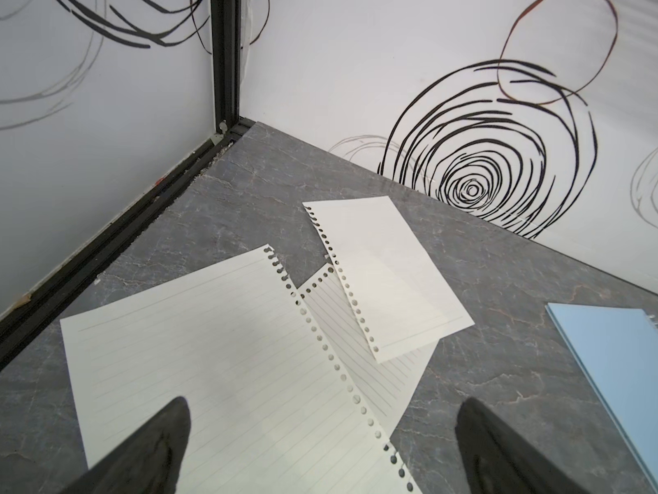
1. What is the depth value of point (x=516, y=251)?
Point (x=516, y=251) sits about 43.3 cm away.
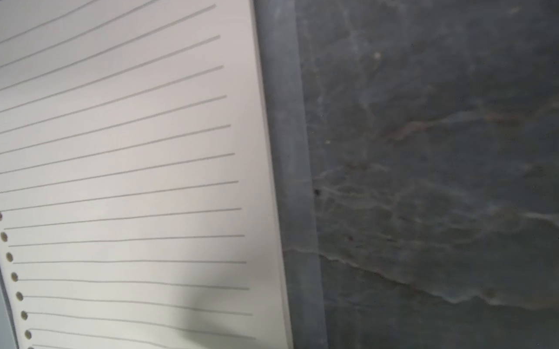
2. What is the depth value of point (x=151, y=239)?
Point (x=151, y=239) sits about 10.1 cm away.
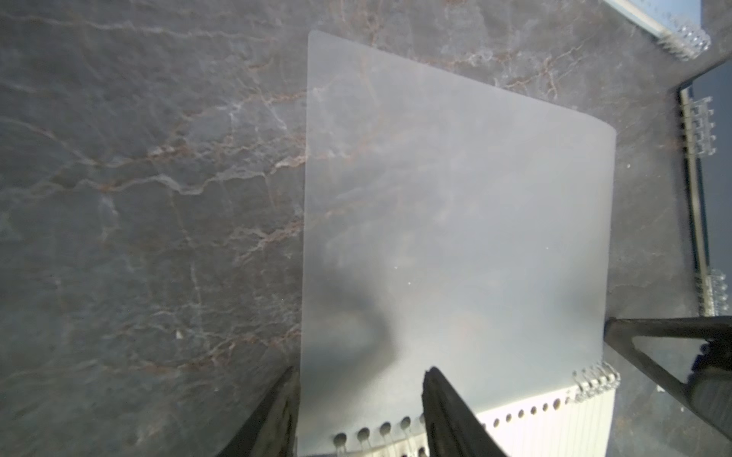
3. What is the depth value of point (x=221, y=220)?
Point (x=221, y=220) sits about 8.5 cm away.
